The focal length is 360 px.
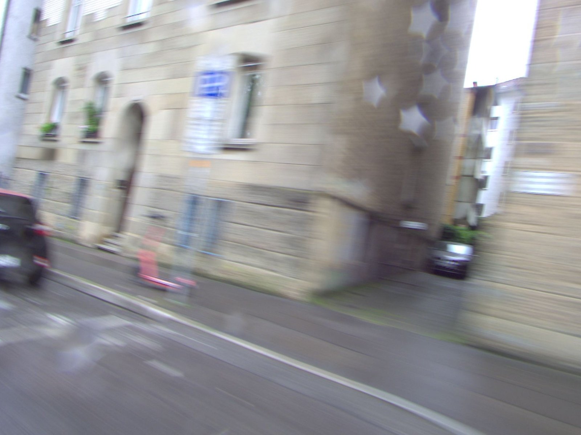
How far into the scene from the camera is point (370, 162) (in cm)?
884

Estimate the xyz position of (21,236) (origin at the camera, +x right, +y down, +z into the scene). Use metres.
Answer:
(-4.09, 0.29, 5.47)

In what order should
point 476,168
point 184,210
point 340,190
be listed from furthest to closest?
point 476,168
point 184,210
point 340,190

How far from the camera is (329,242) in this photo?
732cm

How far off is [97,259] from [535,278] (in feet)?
30.5

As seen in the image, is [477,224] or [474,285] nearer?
[474,285]

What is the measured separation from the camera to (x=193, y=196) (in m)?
8.32

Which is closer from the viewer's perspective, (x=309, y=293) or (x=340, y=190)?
(x=309, y=293)

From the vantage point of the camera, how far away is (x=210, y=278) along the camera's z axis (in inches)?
301

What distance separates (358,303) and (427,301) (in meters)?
2.40

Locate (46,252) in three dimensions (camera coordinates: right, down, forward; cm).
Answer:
(-389, 54, 573)

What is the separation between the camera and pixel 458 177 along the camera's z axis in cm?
2406

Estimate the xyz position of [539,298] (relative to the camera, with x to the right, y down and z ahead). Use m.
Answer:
(3.30, 1.04, 4.71)

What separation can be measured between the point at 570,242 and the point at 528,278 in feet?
2.20

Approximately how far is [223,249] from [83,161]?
21.2 feet

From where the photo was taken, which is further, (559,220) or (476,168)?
(476,168)

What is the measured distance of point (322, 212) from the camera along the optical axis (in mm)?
6965

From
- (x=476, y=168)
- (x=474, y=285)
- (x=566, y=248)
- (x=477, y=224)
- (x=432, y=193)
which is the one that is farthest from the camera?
(x=477, y=224)

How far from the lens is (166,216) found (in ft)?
28.6

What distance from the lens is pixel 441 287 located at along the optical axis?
465 inches

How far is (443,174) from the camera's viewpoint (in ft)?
54.7

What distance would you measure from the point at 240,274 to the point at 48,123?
10.3m

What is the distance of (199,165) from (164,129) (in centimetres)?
172
